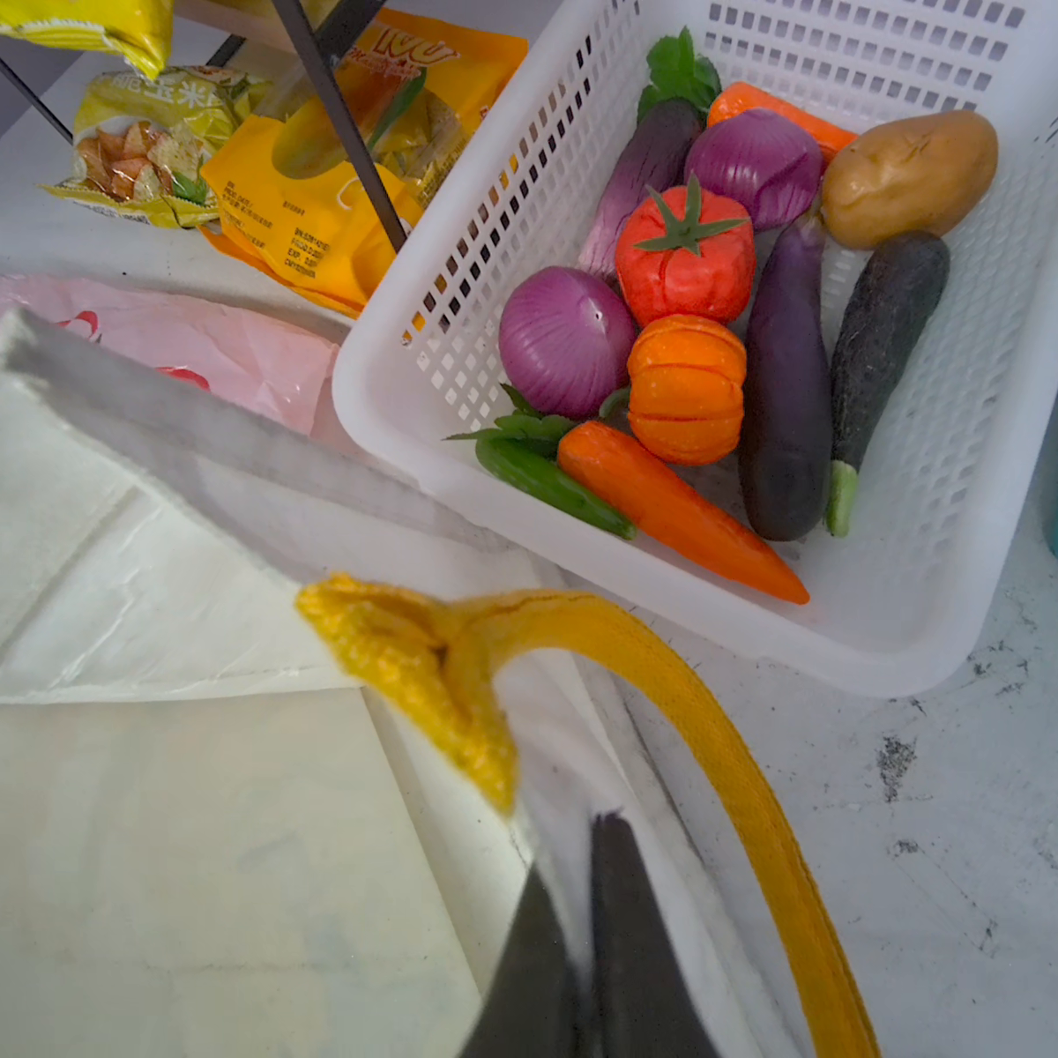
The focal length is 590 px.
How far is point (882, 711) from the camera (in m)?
0.288
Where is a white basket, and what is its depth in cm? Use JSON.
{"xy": [1046, 63], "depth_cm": 30.3}
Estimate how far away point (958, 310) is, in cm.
29.7
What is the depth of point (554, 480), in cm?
29.3
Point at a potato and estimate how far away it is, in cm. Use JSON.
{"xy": [911, 178], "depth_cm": 30.8}
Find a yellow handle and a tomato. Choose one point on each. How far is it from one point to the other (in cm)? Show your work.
Yellow handle: pixel (406, 663), depth ≈ 7.1 cm
Tomato: pixel (688, 236), depth ≈ 30.1 cm
Difference across the image ≈ 16.6 cm
Depth difference = 30.1 - 7.1 = 23.0 cm
Total distance = √(difference across the image² + depth difference²) = √(16.6² + 23.0²) = 28.4 cm
